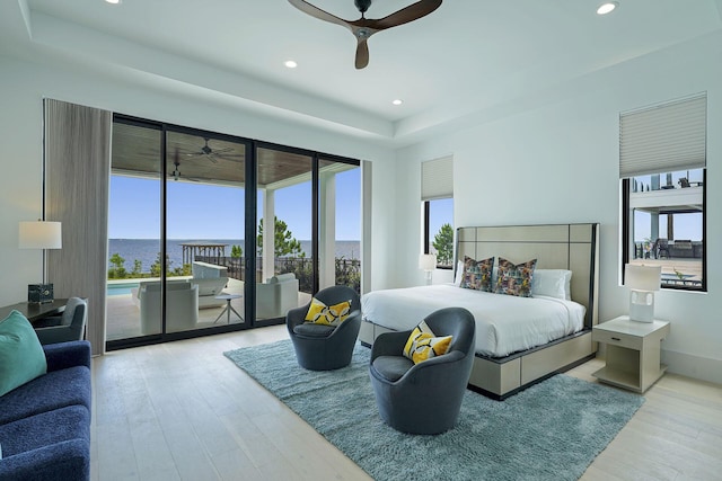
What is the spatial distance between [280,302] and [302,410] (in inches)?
116

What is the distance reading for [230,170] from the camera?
5102 millimetres

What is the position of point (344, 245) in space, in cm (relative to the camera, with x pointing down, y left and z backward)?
(8, 29, -639)

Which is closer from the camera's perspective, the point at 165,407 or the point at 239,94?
the point at 165,407

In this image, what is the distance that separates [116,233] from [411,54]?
3897 mm

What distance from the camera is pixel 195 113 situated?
4.61 meters

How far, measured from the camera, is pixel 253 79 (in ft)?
14.7

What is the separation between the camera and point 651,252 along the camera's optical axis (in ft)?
12.8

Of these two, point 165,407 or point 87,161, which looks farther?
point 87,161

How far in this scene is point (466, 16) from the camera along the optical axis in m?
3.19

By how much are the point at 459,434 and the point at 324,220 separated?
419 cm

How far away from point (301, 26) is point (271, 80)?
4.24ft

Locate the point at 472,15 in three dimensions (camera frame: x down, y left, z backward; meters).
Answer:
(-1.97, -0.97, -3.17)

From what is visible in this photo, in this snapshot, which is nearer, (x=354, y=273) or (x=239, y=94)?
(x=239, y=94)

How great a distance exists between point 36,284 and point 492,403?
4.28 meters

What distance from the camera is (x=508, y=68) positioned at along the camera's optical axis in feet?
13.7

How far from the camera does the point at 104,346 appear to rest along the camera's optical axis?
404 centimetres

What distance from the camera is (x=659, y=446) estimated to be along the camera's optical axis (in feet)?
7.65

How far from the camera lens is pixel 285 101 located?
4.79 meters

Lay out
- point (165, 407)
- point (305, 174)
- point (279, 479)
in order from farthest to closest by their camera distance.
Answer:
point (305, 174), point (165, 407), point (279, 479)

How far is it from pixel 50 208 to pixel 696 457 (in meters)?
5.71

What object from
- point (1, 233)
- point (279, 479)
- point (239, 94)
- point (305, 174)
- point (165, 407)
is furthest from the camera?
point (305, 174)

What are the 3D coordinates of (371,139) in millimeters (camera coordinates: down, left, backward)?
(-1726, -182, -6184)
